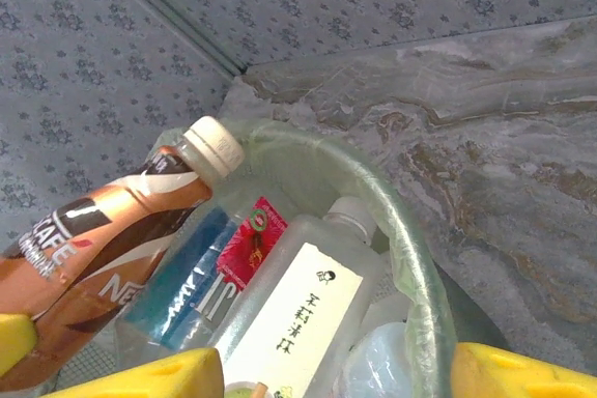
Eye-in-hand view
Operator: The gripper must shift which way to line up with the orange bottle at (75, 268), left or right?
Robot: Left.
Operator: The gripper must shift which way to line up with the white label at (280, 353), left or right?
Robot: Left.
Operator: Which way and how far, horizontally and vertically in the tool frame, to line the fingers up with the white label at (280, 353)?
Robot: 2.3 cm left, 5.4 cm down.
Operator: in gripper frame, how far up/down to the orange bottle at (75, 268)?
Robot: 2.9 cm down.
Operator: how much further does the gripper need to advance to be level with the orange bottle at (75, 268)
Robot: 8.5 cm.
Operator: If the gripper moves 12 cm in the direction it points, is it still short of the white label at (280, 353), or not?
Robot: No.
